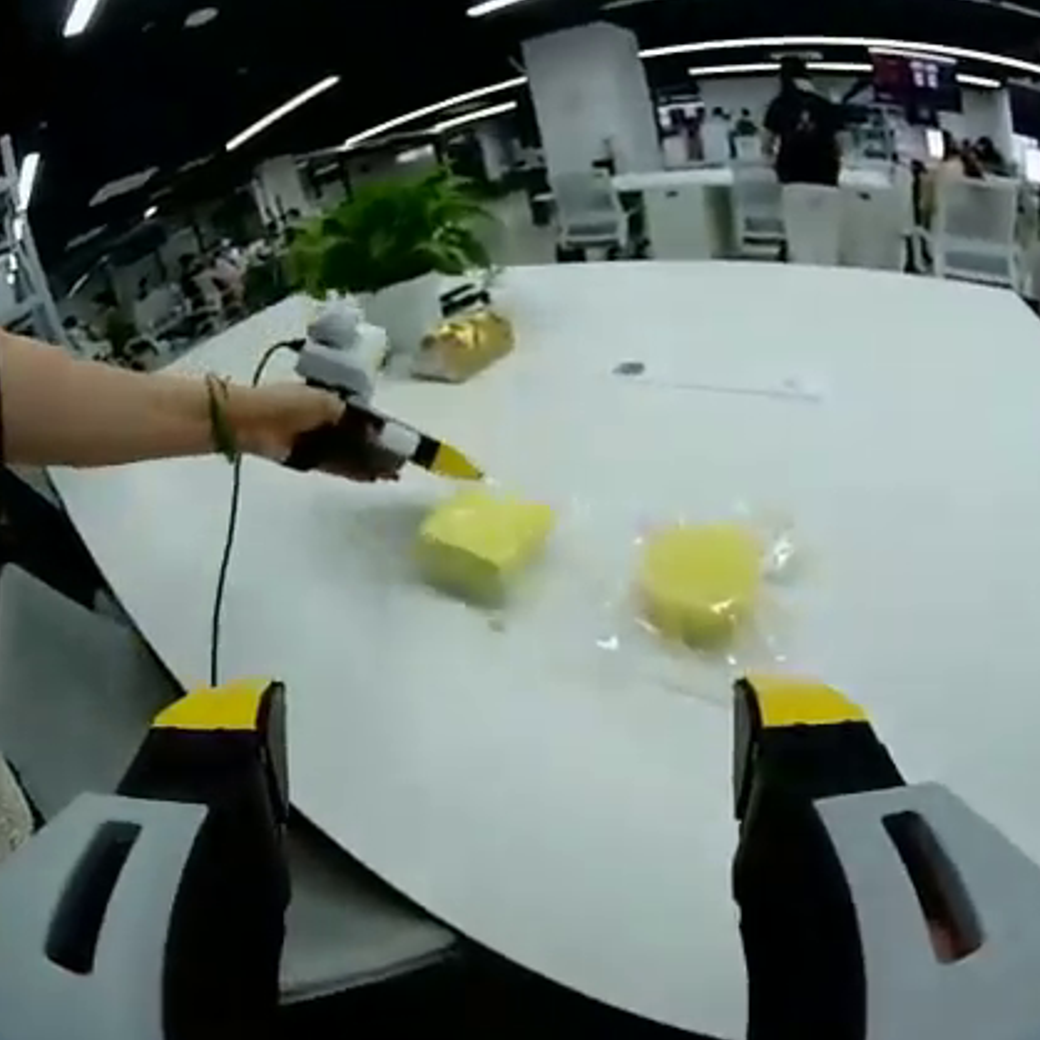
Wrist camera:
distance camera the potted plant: Roughly 777 millimetres.
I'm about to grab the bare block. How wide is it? I'd say 96 millimetres.
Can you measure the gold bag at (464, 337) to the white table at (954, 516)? Looks like 648 millimetres.
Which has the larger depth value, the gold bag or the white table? It's the gold bag.
